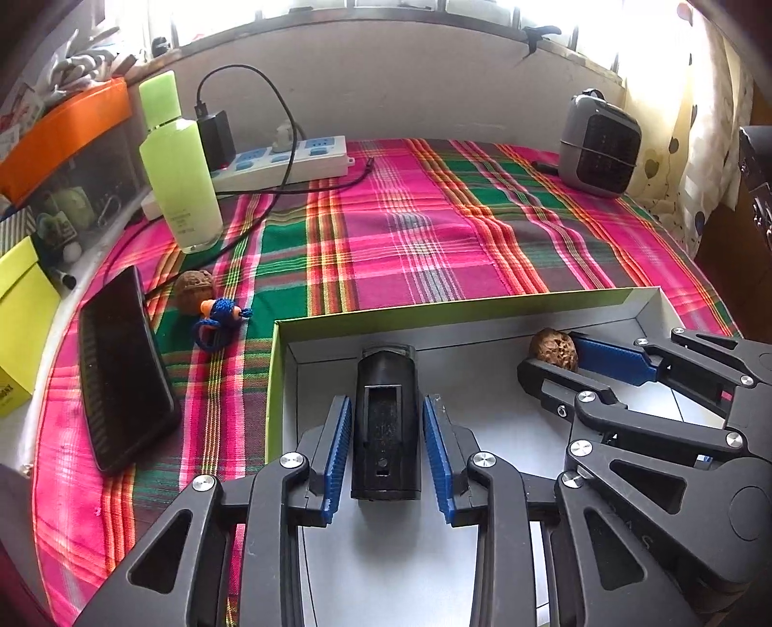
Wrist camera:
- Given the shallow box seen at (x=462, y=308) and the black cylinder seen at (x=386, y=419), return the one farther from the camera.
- The shallow box is the farther one.
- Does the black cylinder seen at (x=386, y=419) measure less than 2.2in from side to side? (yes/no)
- Yes.
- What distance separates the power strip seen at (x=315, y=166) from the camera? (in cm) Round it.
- That's 26cm.
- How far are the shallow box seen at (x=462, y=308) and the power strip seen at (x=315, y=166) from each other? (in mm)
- About 230mm, straight-line.
